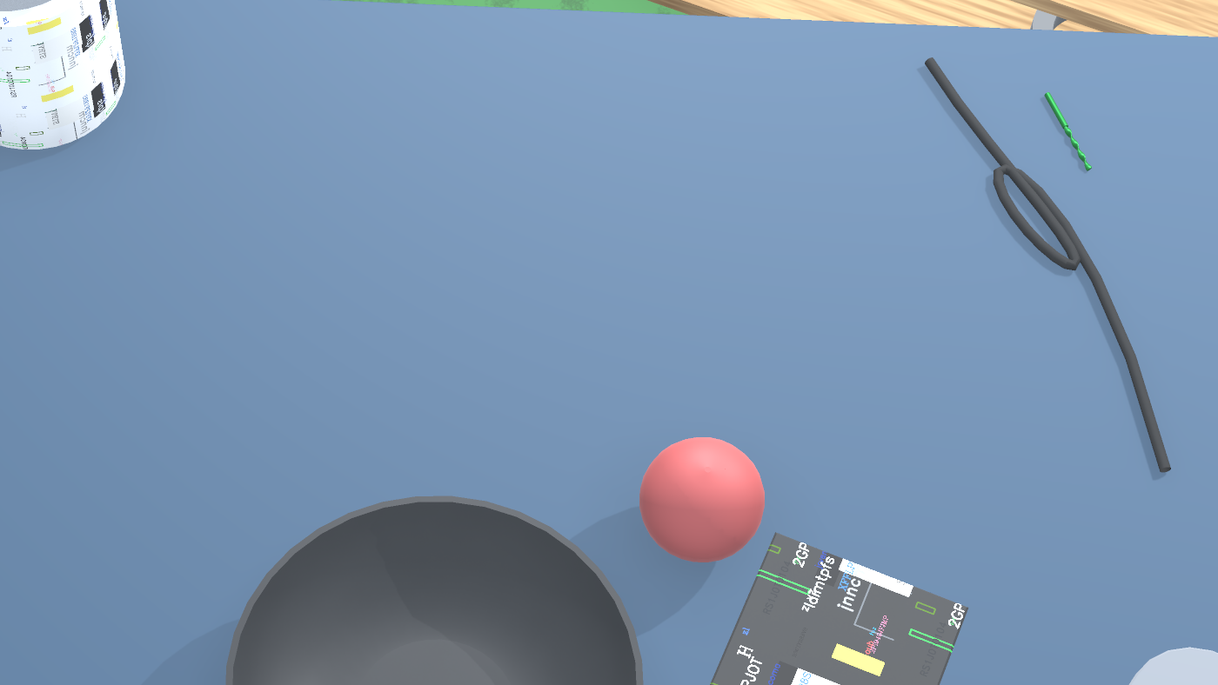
[request] Give me the depth of point (1022, 486). In m, please.
[reply] 1.25
[request] Kindly provide the distance between the ball at (701, 500) and point (1107, 295). In m, please.
[reply] 0.26
[request] Camera-to-ball at (701, 500) range? In m, please.
[reply] 1.17
